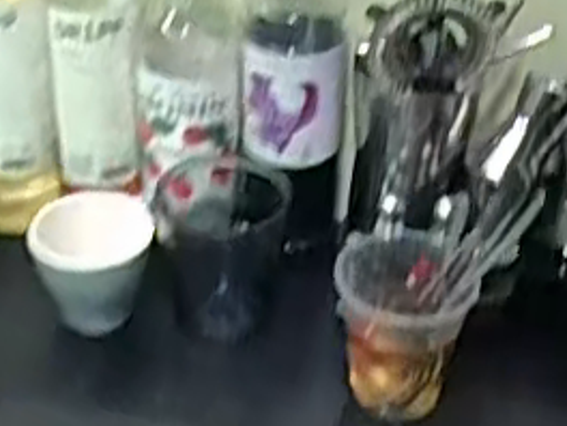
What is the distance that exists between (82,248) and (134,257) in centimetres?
3.3

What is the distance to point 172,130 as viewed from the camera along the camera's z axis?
829 mm

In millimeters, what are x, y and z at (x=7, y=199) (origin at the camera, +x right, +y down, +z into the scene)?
(-202, -10, 893)

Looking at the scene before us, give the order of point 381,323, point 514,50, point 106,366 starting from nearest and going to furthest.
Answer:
1. point 381,323
2. point 514,50
3. point 106,366

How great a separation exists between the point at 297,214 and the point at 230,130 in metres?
0.074

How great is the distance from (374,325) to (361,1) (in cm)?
31.9

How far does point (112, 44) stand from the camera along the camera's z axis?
797 millimetres

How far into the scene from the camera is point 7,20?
797 mm

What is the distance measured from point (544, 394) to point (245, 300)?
213 mm

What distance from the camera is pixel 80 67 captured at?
0.810m

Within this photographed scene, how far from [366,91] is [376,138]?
0.048 metres

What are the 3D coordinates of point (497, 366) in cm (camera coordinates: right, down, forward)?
(14.2, 10.2, 80.6)

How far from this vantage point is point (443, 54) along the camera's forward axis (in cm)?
75.1

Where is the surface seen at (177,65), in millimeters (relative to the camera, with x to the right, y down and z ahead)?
(-70, -97, 806)

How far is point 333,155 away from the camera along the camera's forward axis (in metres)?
0.842

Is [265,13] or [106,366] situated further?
[106,366]

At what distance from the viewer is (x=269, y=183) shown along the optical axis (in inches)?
32.54

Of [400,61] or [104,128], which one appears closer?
[400,61]

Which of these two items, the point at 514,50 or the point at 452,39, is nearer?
the point at 452,39

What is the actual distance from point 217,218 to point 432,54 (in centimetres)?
20.8

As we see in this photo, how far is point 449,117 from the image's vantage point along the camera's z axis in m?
0.802

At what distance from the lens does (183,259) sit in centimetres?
77.2

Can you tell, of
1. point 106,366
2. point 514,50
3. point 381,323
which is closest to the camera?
point 381,323
